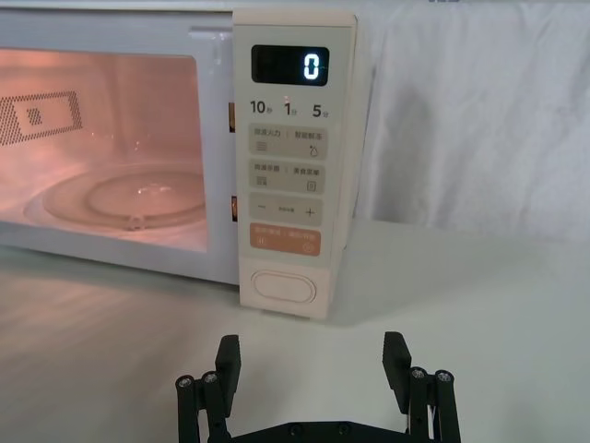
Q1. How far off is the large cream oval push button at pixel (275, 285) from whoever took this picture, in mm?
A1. Approximately 318 mm.

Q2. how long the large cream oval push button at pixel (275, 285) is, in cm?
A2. That's around 5.5 cm.

